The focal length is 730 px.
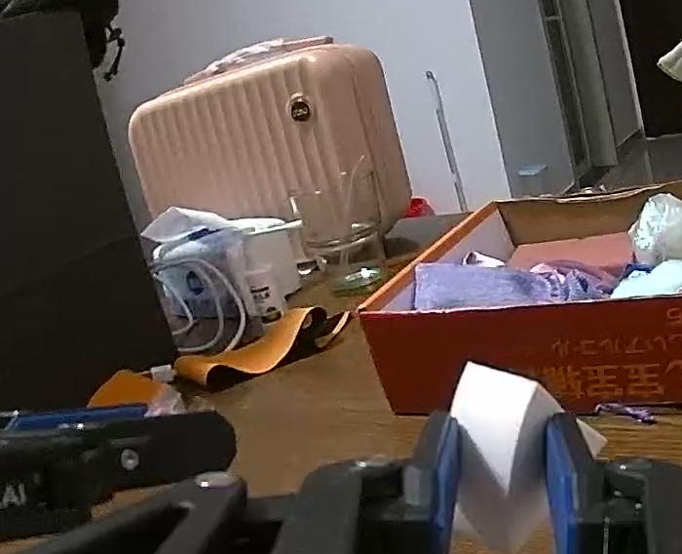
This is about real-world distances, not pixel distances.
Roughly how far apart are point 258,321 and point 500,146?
247.7 cm

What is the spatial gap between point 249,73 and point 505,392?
0.683 meters

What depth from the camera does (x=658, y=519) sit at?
7.9 centimetres

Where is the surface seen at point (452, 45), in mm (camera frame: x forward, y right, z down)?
(2882, 440, -960)

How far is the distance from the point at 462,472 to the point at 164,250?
661 millimetres

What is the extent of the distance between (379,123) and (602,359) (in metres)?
0.519

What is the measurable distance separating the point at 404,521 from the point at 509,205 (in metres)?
0.515

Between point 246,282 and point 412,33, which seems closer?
point 246,282

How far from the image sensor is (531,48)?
328.2 centimetres

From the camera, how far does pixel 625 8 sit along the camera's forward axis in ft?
14.240

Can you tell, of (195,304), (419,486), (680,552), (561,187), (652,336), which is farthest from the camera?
(561,187)

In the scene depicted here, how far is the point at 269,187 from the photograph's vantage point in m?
0.790

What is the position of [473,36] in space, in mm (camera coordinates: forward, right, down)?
(2825, 515, -985)

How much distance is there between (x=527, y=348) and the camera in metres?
0.370

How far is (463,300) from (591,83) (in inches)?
156.30

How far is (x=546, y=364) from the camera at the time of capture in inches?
14.50

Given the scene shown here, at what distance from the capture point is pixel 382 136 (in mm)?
815

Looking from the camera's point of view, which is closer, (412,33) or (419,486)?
(419,486)

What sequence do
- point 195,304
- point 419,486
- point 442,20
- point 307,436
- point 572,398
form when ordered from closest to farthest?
point 419,486
point 572,398
point 307,436
point 195,304
point 442,20

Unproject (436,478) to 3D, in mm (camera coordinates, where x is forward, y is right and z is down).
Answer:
(106, 14, 30)

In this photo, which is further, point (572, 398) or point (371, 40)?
point (371, 40)

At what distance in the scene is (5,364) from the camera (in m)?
0.516

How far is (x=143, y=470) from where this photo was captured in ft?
0.506
